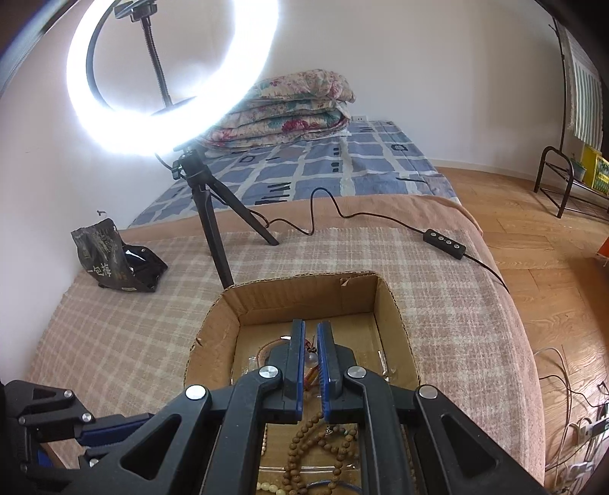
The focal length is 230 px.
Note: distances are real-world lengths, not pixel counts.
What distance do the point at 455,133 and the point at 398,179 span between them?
1.145m

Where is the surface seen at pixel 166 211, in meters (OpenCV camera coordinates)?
(-0.439, -0.167, 0.625)

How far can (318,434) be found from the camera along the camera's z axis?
0.521 ft

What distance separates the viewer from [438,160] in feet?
4.201

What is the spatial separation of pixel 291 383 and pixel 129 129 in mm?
291

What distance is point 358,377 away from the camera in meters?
0.076

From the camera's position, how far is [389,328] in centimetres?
19.5

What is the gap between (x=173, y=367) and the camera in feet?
0.769

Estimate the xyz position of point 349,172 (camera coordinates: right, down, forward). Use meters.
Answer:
(0.115, -0.247, 0.590)

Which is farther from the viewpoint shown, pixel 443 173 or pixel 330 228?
pixel 443 173

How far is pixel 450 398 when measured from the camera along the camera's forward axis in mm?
162

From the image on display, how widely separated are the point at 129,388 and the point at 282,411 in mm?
294

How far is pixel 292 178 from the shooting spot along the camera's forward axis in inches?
24.42

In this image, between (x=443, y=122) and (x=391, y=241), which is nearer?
(x=391, y=241)

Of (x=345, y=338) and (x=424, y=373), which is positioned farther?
(x=345, y=338)

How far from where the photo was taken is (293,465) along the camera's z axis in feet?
0.453

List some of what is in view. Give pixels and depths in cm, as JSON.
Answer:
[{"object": "bag", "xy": [114, 259], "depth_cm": 30.7}]
